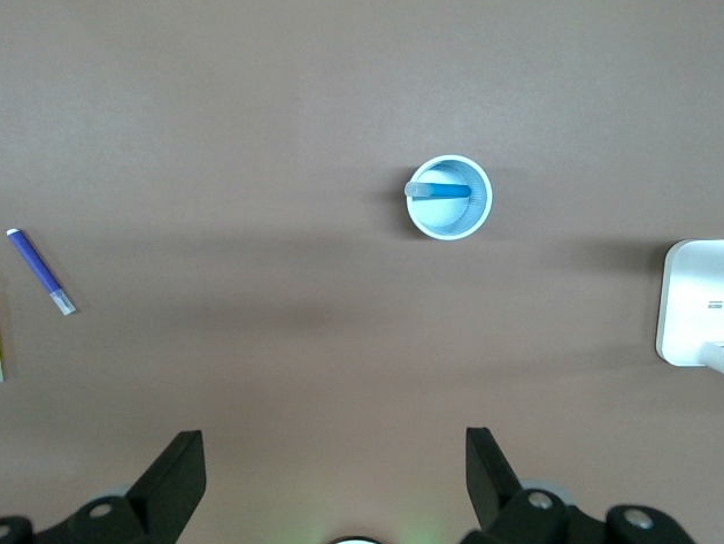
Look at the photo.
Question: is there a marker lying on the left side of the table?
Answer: yes, a marker is lying on the left side.

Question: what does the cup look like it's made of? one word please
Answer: plastic

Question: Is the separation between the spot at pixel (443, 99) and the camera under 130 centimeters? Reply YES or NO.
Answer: YES

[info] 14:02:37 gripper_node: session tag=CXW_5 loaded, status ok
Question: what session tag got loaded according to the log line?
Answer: the session tag loaded was CXW_5.

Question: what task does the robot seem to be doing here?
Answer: putting markers in a cup

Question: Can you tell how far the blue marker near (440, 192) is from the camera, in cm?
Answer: 52.5

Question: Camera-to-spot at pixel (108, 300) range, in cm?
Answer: 61.5

